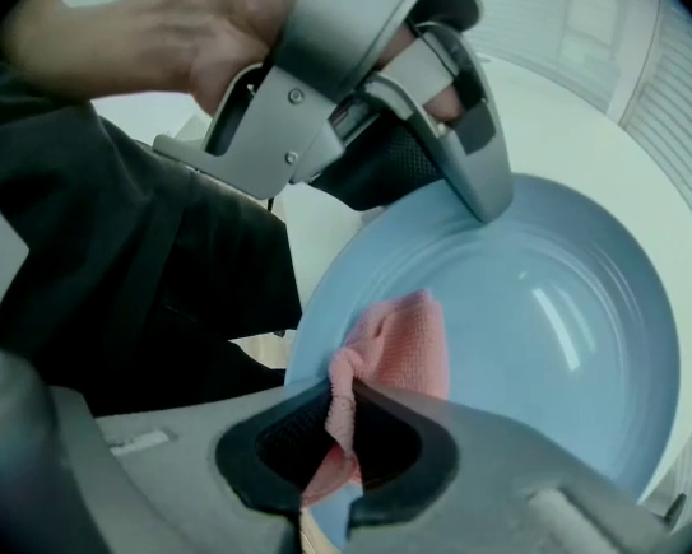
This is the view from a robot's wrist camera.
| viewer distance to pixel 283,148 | 7.9 cm. |
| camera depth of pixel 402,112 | 7.9 cm. |
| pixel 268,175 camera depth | 8.6 cm. |
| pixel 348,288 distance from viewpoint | 10.8 cm. |
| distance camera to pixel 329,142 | 8.4 cm. |
